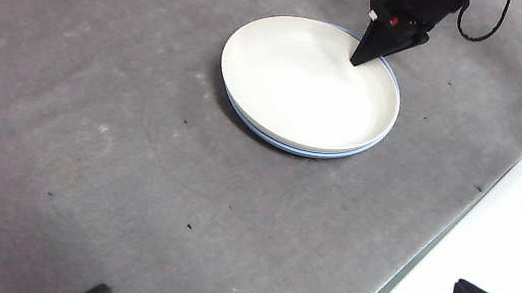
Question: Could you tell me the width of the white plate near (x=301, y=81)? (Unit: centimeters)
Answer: 20.2 cm

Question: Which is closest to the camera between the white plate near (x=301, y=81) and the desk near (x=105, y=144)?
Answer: the desk

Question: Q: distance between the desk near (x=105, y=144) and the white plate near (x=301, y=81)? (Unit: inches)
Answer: 8.9 in

